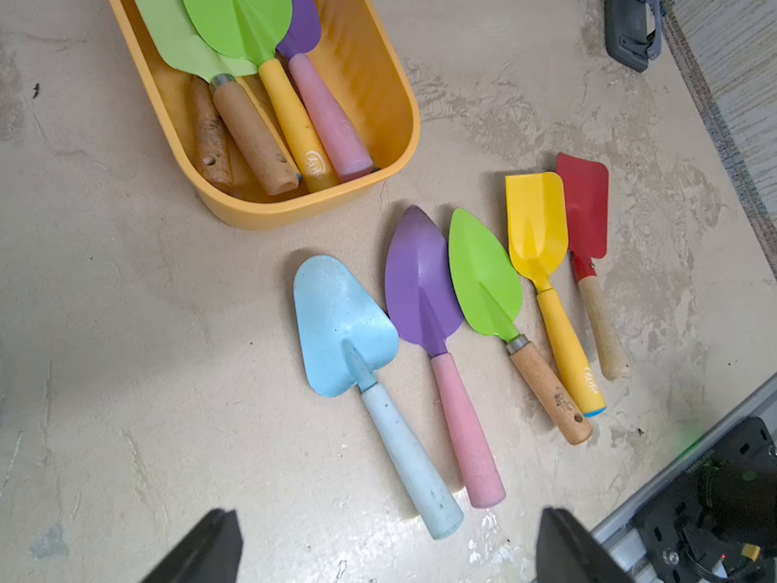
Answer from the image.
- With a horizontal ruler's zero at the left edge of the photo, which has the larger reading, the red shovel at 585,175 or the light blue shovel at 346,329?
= the red shovel
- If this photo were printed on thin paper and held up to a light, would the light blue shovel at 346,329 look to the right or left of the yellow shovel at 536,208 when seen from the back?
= right
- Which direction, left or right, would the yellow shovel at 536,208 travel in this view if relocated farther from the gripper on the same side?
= right
